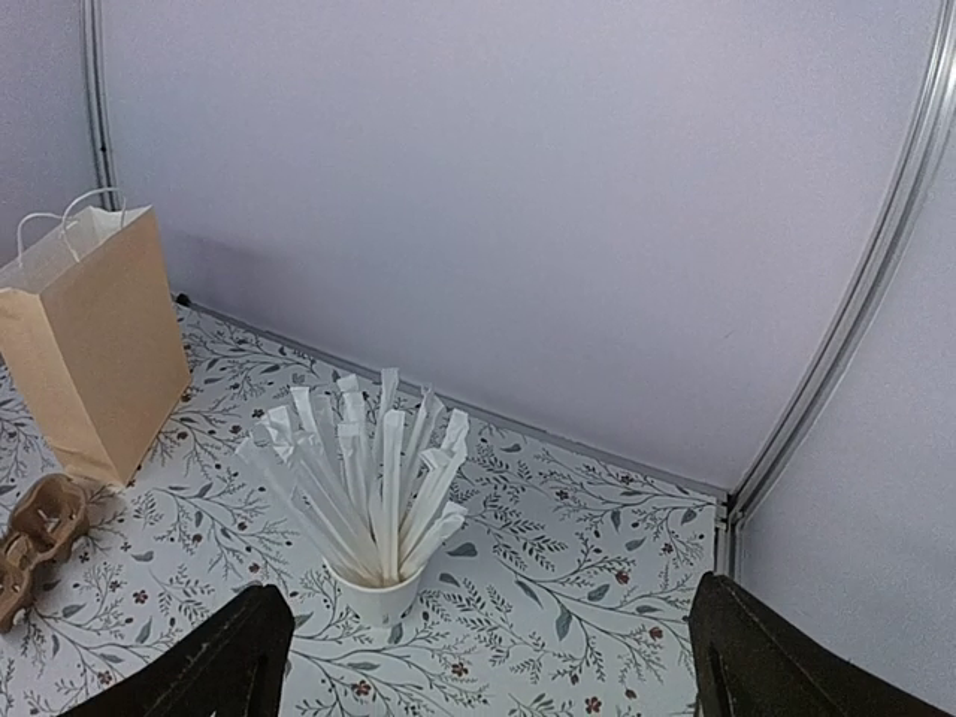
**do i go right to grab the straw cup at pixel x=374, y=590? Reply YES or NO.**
NO

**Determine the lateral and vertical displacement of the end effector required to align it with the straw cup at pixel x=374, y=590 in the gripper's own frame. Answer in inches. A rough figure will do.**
3 inches left; 9 inches down.

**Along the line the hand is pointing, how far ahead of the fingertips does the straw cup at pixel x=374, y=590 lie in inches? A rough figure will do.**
7 inches forward.

